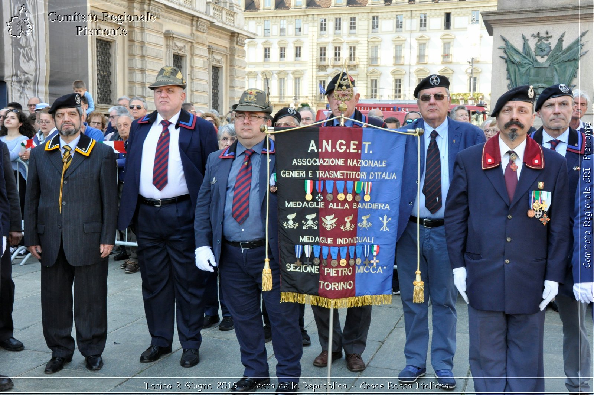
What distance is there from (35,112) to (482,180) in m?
8.02

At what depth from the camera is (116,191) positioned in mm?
4953

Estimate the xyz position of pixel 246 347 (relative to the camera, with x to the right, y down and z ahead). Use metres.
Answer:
(-0.40, 1.20, 4.43)

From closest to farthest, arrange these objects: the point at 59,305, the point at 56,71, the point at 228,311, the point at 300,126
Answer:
the point at 300,126 < the point at 59,305 < the point at 228,311 < the point at 56,71

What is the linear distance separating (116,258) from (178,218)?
4257mm

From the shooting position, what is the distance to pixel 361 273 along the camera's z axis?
4000 mm

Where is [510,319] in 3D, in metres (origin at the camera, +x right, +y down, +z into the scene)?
(1.43, 0.82, 3.73)

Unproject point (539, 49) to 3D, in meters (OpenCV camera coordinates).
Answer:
(4.08, -2.49, 9.35)

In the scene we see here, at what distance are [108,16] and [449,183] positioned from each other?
18.7 m

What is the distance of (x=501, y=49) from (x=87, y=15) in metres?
14.4

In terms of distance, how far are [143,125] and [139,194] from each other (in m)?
0.65

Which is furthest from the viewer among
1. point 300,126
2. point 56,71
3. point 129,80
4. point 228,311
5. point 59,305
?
point 129,80

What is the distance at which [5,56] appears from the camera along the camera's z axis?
15539mm

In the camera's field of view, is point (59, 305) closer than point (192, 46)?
Yes

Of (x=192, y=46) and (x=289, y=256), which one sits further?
(x=192, y=46)

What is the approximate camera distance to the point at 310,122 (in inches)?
317

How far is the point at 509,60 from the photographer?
31.3 ft

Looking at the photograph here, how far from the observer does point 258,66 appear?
73.1 meters

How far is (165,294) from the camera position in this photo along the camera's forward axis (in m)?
5.10

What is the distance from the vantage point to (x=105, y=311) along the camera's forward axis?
494cm

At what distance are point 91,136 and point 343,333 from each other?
512cm

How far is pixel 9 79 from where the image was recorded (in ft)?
51.4

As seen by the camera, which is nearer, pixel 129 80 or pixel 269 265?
pixel 269 265
